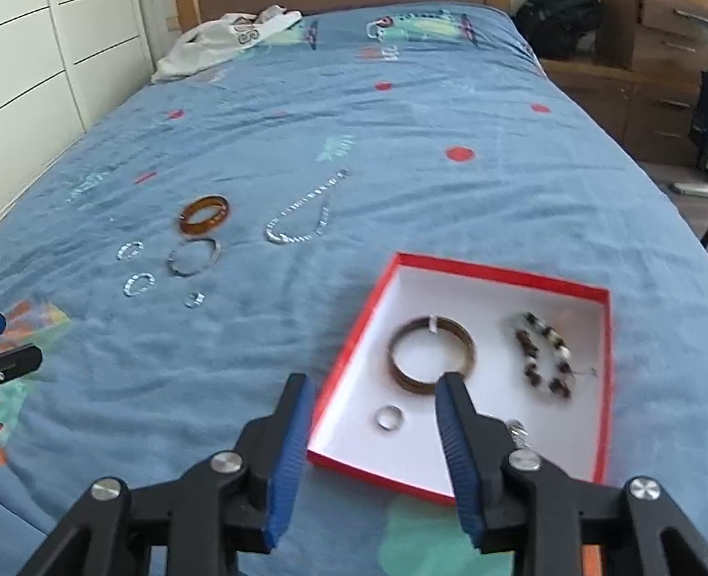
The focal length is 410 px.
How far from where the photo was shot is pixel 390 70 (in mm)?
969

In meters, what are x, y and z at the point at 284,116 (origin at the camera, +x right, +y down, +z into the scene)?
(-0.145, -0.346, 0.779)

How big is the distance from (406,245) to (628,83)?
1.55 meters

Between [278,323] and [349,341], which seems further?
[278,323]

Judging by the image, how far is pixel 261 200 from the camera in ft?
1.80

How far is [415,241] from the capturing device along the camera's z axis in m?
0.45

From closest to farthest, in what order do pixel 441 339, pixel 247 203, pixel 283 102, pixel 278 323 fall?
pixel 441 339
pixel 278 323
pixel 247 203
pixel 283 102

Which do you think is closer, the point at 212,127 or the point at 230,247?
the point at 230,247

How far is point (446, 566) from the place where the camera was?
221 millimetres

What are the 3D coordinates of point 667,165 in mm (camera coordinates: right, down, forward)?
(1434, -552, 1426)

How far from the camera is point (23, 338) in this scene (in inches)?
16.49

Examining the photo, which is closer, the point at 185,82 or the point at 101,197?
the point at 101,197

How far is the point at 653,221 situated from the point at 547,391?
1.037ft

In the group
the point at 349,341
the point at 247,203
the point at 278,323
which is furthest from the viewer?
the point at 247,203

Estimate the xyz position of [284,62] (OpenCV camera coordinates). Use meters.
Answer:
(-0.229, -0.715, 1.168)

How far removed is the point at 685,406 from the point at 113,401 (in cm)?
51.7

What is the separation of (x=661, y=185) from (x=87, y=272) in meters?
1.90

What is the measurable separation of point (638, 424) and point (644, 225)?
0.955 ft

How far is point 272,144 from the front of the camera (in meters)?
0.69

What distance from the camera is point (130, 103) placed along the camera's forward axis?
1176 mm

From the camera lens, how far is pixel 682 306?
0.32 meters

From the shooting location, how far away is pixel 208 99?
3.261 feet

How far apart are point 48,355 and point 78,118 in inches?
57.44
